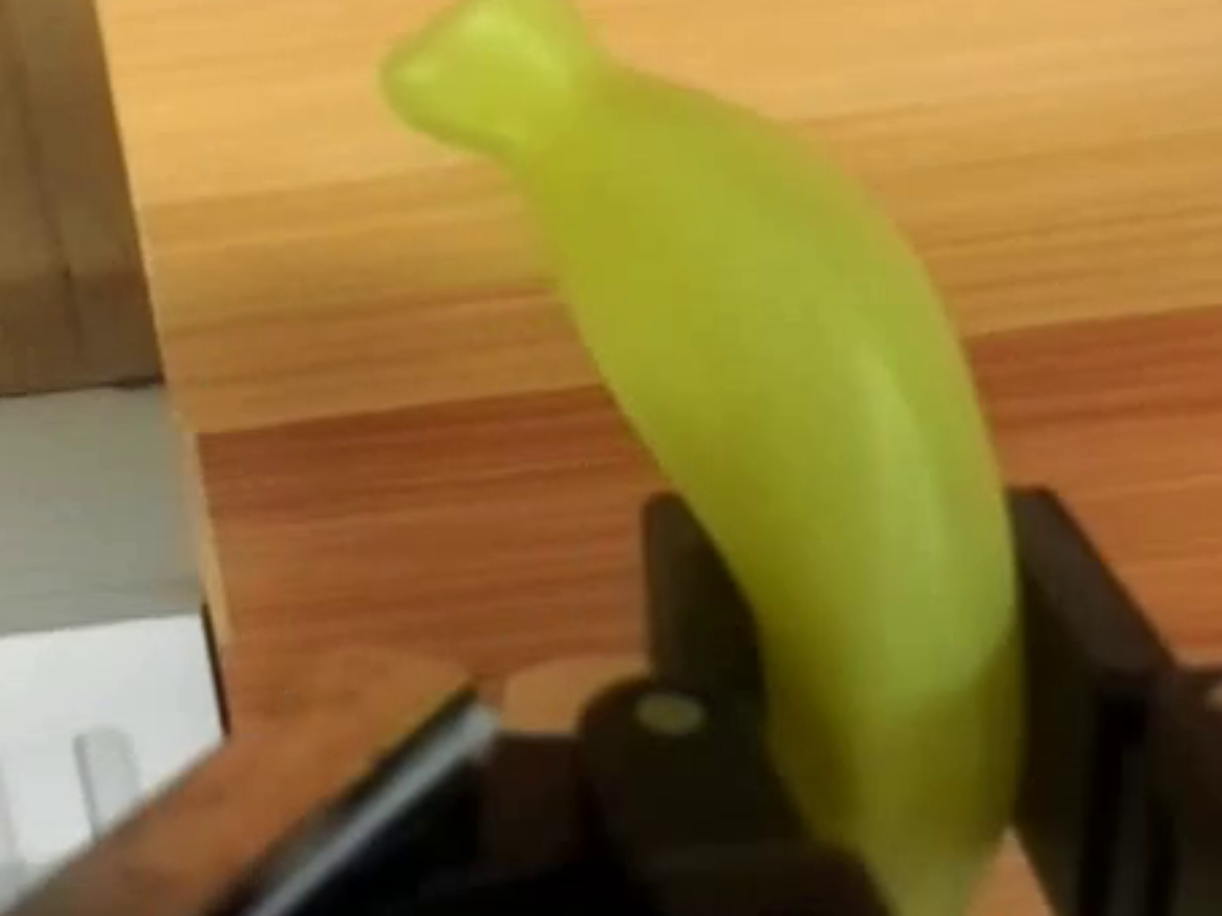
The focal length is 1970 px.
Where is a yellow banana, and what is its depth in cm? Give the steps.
Position in the image: (750, 299)
Edge pixels: (678, 487), (953, 329)
Size in pixels = √((953 − 678)² + (487 − 329)²) = 317 px
Actual size ≈ 2.5 cm
Distance = focal length × actual size / size in pixels = 1970 × 2.5 / 317 = 15.5 cm
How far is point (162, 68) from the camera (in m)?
0.238
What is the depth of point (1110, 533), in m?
0.259
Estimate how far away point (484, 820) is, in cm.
13.0
